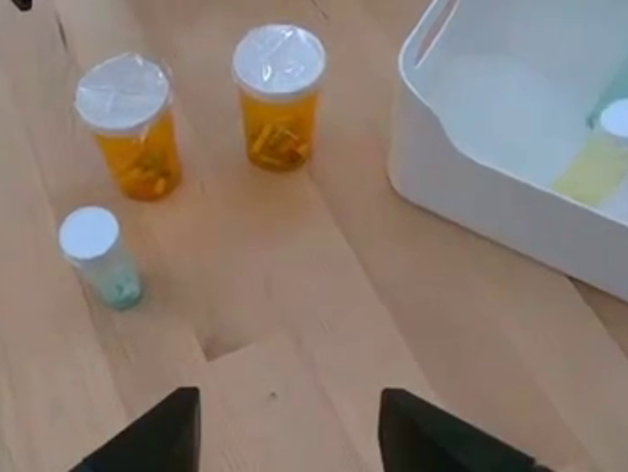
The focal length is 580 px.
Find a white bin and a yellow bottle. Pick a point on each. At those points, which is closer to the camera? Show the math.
White bin: at (513, 55), depth ≈ 34.9 cm
Yellow bottle: at (279, 52), depth ≈ 28.1 cm
Depths: 28.1 < 34.9
Closer to the camera: yellow bottle
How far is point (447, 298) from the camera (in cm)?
29.7
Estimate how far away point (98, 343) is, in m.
0.30
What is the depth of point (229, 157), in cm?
34.0
